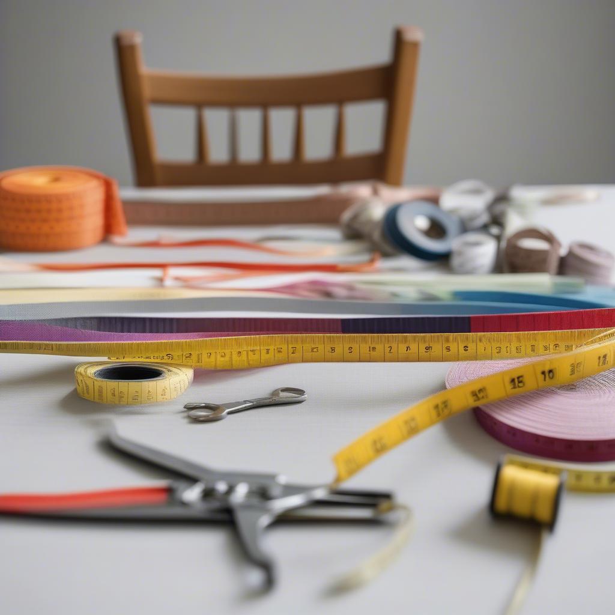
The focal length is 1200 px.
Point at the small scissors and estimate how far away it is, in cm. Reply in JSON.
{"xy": [245, 405], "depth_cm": 71.3}
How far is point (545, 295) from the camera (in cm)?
88.4
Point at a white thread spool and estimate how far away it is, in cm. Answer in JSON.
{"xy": [468, 202], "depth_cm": 110.7}
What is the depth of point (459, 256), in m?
0.966
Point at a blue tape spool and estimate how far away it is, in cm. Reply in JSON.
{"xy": [416, 236], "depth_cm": 99.9}
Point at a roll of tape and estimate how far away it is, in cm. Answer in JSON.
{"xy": [131, 382], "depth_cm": 71.3}
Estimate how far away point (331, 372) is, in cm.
77.1
